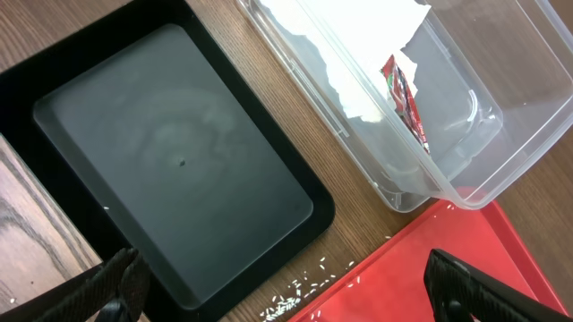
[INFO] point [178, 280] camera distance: 0.279 metres
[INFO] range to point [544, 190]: 0.370 metres
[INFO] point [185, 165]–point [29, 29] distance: 0.194 metres
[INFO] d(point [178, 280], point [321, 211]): 0.157 metres
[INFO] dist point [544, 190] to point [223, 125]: 0.410 metres
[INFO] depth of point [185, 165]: 0.290 metres
